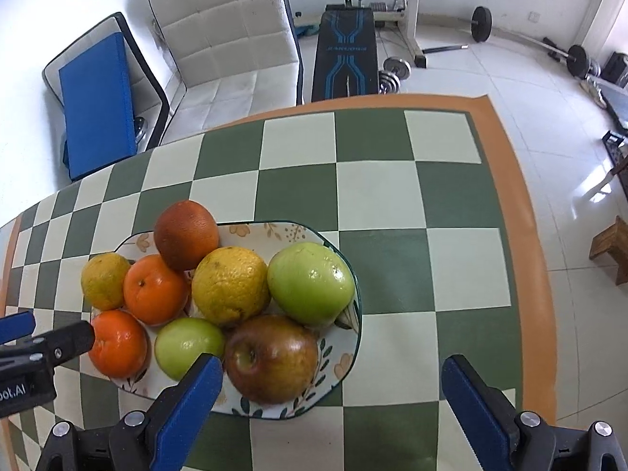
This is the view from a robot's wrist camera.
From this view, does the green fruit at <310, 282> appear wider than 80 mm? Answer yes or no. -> No.
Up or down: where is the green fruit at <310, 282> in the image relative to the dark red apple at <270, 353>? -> Up.
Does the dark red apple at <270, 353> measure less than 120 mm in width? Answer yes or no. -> Yes.
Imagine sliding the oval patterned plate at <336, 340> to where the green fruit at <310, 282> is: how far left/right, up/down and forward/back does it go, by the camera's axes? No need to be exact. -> 17 mm to the left, then 44 mm up, then 33 mm back.
